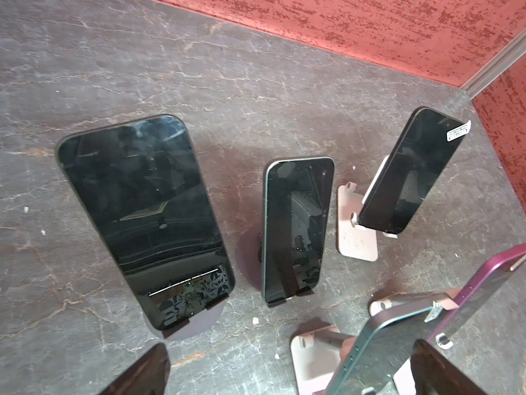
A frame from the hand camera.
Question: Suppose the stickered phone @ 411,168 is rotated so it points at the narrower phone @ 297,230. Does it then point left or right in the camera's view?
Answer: Left.

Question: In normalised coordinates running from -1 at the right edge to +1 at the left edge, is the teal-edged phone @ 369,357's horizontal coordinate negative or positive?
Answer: Negative.

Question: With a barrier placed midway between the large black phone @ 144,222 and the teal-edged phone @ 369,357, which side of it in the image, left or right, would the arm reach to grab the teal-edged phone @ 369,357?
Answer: Right.

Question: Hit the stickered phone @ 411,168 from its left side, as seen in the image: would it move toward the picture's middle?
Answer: No.

